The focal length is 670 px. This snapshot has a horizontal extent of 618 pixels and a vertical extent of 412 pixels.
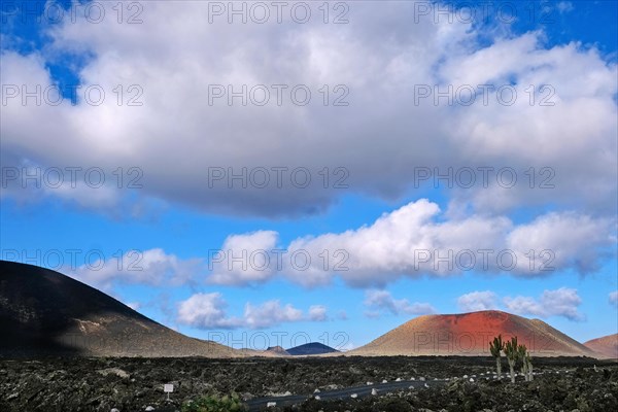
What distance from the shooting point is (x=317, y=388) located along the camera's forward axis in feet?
166

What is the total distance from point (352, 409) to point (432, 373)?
4461cm

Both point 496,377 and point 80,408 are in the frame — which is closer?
point 80,408

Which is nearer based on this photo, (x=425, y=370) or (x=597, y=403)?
(x=597, y=403)

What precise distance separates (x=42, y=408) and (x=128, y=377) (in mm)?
15703

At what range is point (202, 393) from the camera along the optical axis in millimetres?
45000

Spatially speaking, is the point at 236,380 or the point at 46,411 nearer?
the point at 46,411

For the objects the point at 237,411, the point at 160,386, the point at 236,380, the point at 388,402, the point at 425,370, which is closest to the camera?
the point at 237,411

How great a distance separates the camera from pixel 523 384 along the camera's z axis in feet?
150

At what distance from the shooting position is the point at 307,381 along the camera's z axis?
195 ft

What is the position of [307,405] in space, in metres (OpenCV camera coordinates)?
(-0.08, 9.78, 32.94)

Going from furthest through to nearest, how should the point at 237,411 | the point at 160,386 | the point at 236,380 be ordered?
1. the point at 236,380
2. the point at 160,386
3. the point at 237,411

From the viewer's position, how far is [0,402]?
4350 cm

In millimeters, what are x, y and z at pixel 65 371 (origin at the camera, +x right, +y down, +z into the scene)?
(-21829, 14814, 60125)

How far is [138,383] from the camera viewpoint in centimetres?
5216

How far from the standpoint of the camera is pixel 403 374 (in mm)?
70438

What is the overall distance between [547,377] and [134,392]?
3269 cm

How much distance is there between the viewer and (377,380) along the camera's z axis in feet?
202

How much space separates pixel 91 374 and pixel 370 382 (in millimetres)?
24436

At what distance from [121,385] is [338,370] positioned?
3150 centimetres

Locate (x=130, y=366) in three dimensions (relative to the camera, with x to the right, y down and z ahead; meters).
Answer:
(-20.14, 18.05, 75.62)

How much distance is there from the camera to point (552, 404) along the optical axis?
3606cm

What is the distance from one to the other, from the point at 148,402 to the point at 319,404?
45.6ft
